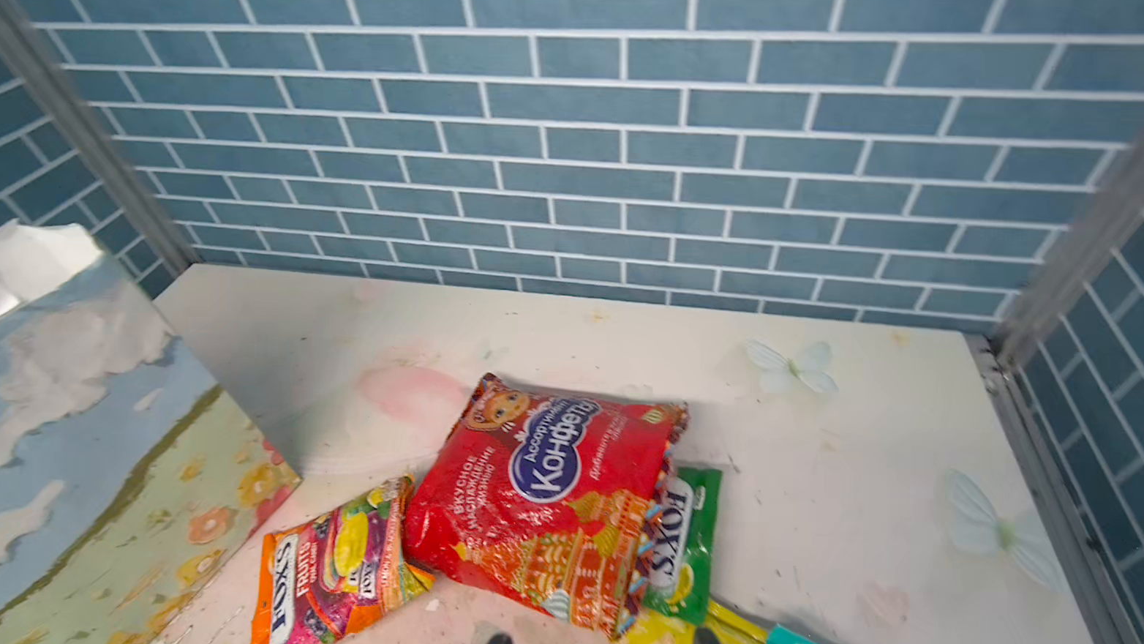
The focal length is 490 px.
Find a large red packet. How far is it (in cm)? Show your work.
Position in the image: (535, 493)
Endpoints: (435, 463), (646, 519)
Apparent size = √((646 - 435)² + (519 - 463)²) = 218 px
True size ≈ 19.6 cm
Distance from the camera = focal length · true size / apparent size = 490 · 19.6 / 218 = 44.1 cm
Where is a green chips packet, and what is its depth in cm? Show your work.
Position in the image: (682, 560)
Endpoints: (675, 616), (690, 468)
Apparent size = √((690 - 675)² + (616 - 468)²) = 149 px
True size ≈ 12.6 cm
Distance from the camera = focal length · true size / apparent size = 490 · 12.6 / 149 = 41.4 cm
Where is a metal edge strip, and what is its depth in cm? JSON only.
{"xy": [92, 140], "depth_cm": 65.8}
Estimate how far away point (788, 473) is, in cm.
50.5
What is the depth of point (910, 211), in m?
0.527
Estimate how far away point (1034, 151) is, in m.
0.465
